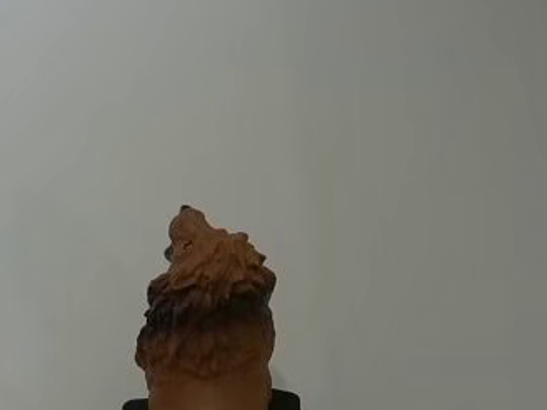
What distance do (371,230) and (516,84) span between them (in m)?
0.131

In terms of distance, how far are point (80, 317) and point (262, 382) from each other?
8.3 centimetres

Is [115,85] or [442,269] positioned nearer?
[442,269]

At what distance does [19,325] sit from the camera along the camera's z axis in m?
0.205

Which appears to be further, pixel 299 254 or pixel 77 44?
pixel 77 44

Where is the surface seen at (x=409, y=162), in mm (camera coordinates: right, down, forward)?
(56, -17, 288)

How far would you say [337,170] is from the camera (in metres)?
0.278

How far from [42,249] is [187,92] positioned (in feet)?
0.342

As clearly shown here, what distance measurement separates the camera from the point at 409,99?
31.7 cm

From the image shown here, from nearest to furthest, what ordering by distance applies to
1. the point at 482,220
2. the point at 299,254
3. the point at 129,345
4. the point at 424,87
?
the point at 129,345 → the point at 299,254 → the point at 482,220 → the point at 424,87

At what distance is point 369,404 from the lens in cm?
21.0

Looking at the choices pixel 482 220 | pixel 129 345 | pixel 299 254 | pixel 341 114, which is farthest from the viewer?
pixel 341 114

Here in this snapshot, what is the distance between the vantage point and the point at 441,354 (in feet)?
0.747

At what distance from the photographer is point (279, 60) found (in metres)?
0.321

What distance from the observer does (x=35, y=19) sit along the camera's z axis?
1.022 ft

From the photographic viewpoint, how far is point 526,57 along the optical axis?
1.165 feet

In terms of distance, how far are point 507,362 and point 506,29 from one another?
20.6 centimetres

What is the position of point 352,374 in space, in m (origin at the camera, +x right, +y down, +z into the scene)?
(0.026, 0.056, 0.216)

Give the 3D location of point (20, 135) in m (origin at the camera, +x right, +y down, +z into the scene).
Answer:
(-0.103, -0.029, 0.260)

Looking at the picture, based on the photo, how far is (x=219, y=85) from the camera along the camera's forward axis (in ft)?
0.989

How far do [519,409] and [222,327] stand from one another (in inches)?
4.69

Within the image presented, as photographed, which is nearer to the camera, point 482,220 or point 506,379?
point 506,379

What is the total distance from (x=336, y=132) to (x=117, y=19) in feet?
0.400
